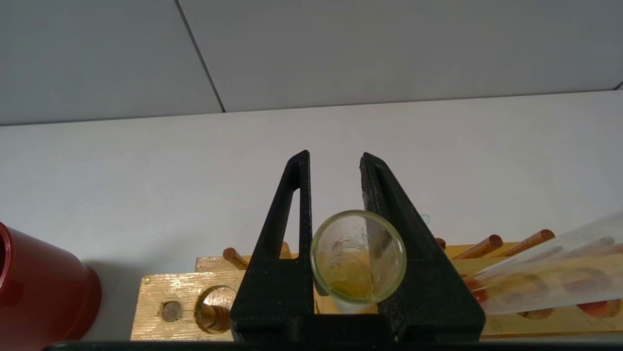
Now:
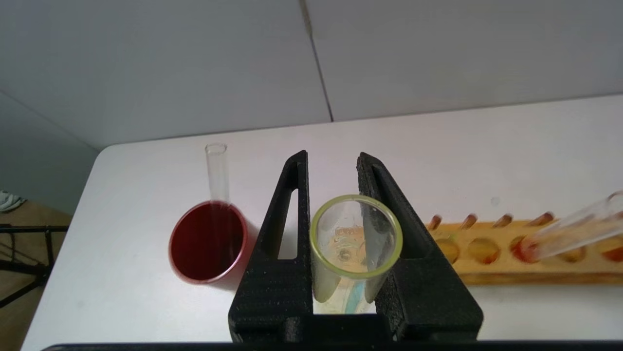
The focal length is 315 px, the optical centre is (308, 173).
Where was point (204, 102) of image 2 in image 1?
[26, 68]
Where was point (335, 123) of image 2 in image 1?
[229, 114]
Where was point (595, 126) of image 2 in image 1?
[539, 130]
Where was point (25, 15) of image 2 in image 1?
out of view
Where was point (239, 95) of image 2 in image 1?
[80, 60]
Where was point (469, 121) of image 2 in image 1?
[398, 118]
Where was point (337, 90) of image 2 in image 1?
[224, 63]
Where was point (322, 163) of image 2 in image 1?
[207, 164]
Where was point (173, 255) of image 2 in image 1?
out of view
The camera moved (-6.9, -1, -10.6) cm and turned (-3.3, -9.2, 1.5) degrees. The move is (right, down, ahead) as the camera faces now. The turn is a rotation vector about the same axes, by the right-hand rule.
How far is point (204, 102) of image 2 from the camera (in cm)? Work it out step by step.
In image 1: (26, 68)
Lens distortion: small
With the camera's turn undone = (26, 68) rotated by (3.3, 9.2, -1.5) degrees = (100, 67)
Parallax in x = 100 - 204 = -104 px
Pixels from centre = 100 - 308 = -208 px
Depth = (focal length * move right - pixels from centre * move ahead) / parallax = (315 * (-6.9) - (-208) * (-10.6)) / (-104) = (-2173.5 - 2204.8) / (-104) = -4378.3 / (-104) = 42.1 cm
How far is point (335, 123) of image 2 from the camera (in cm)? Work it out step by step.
In image 1: (229, 114)
Lens distortion: small
With the camera's turn undone = (229, 114) rotated by (3.3, 9.2, -1.5) degrees = (279, 98)
Parallax in x = 279 - 335 = -56 px
Pixels from centre = 279 - 308 = -29 px
Depth = (focal length * move right - pixels from centre * move ahead) / parallax = (315 * (-6.9) - (-29) * (-10.6)) / (-56) = (-2173.5 - 307.4) / (-56) = -2480.9 / (-56) = 44.3 cm
